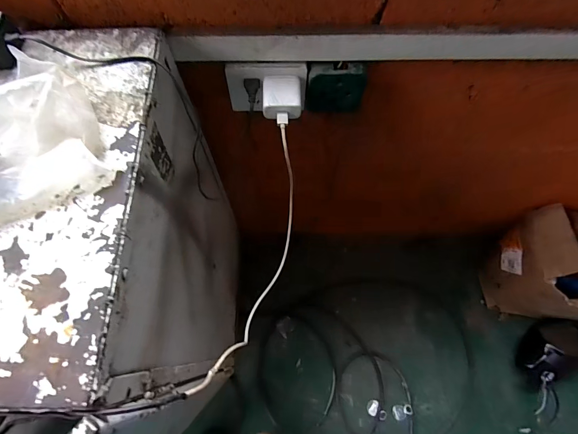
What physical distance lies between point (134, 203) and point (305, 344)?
89.7cm

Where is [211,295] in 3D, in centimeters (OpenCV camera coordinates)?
(-15.8, 15.7, 64.9)

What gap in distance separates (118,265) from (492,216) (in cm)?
106.9

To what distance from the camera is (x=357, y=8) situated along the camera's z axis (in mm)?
415

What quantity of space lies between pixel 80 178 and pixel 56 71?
0.358 feet

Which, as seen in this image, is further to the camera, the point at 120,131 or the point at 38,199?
the point at 120,131

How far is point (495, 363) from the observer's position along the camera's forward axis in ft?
3.509

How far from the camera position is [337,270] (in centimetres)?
112.9

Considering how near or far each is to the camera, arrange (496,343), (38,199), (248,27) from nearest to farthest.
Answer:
1. (38,199)
2. (248,27)
3. (496,343)

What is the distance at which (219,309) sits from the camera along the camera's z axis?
724 mm

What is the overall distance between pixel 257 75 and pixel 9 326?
0.411 metres

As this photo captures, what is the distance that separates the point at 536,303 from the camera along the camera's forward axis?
1.018 m

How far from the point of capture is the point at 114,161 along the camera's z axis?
32.4cm

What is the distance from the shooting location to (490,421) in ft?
3.327

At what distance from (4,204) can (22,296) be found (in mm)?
86

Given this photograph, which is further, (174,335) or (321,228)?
(321,228)

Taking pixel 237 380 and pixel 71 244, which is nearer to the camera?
pixel 71 244

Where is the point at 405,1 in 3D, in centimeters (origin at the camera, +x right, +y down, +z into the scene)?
(14.7, -27.3, 41.8)

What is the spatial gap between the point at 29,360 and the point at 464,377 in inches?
46.04

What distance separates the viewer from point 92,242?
29.3 cm

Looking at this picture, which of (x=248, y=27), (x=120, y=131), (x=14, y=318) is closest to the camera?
(x=14, y=318)

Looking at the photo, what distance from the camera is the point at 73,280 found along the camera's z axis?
279 mm

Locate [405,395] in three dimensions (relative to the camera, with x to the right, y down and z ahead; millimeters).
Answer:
(360, 553, 1022)
